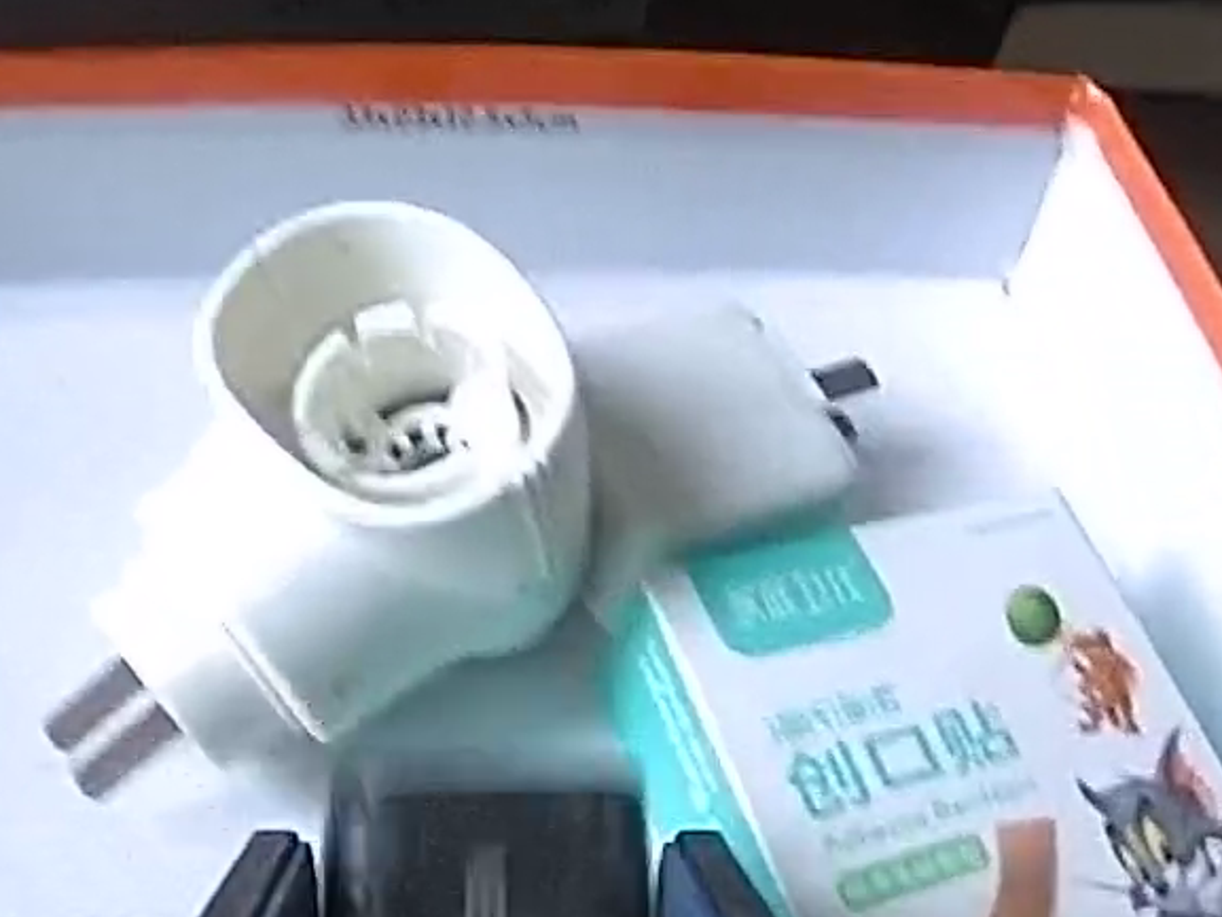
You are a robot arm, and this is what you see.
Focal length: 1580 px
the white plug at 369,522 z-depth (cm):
18.4
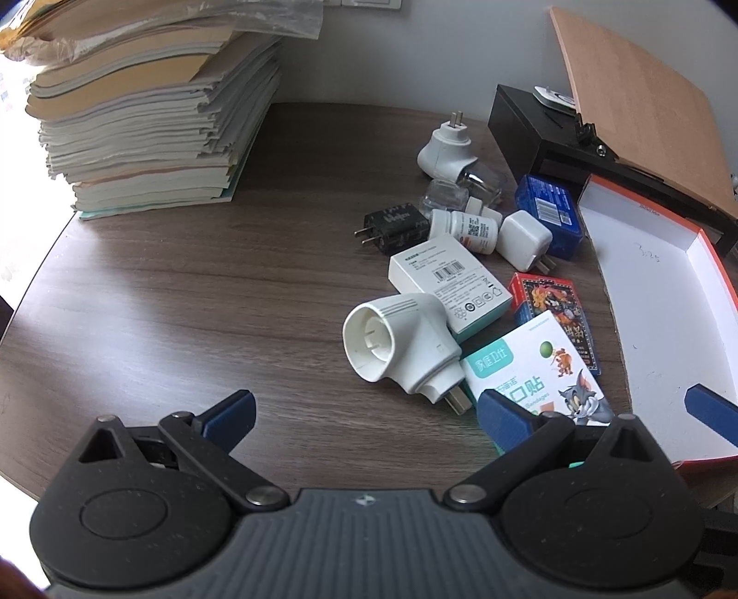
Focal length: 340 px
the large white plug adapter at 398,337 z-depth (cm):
18.2
